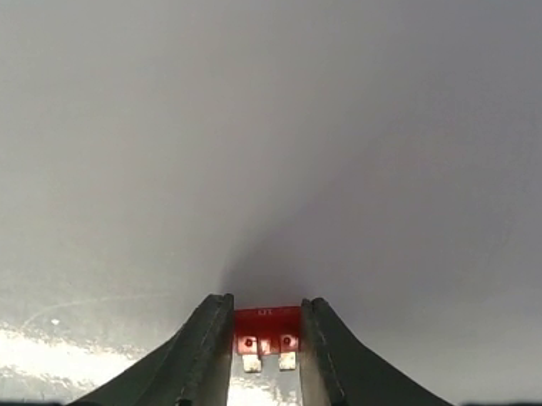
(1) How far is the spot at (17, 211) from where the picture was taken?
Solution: 14.4 centimetres, roughly.
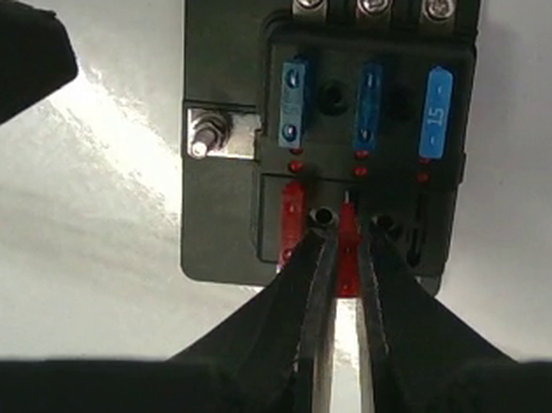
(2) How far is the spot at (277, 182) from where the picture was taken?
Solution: 16.7 centimetres, roughly.
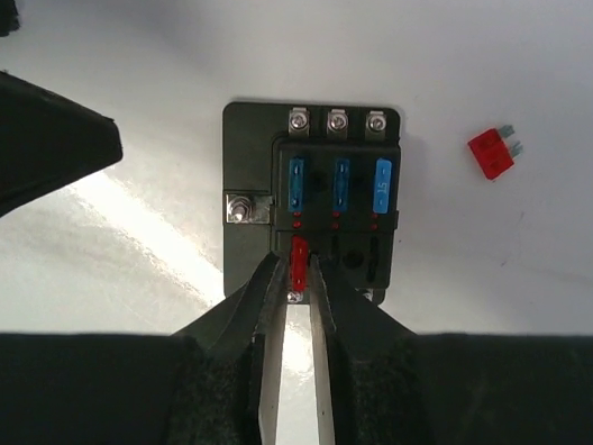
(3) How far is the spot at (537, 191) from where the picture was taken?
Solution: 18.6 centimetres, roughly.
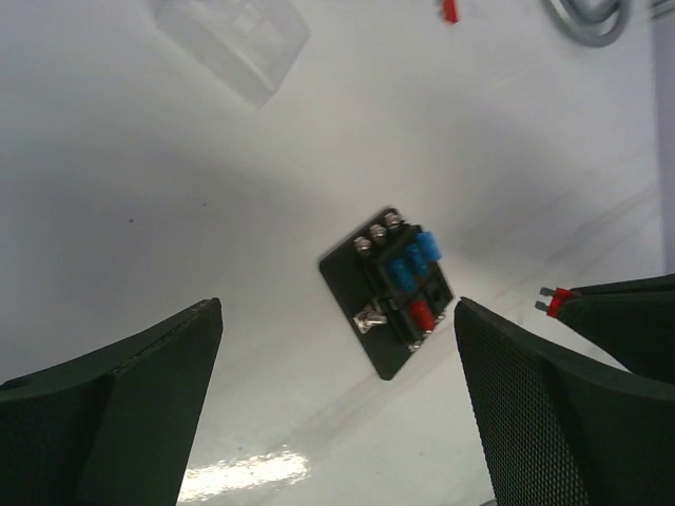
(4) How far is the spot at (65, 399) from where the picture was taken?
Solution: 6.6 centimetres, roughly.
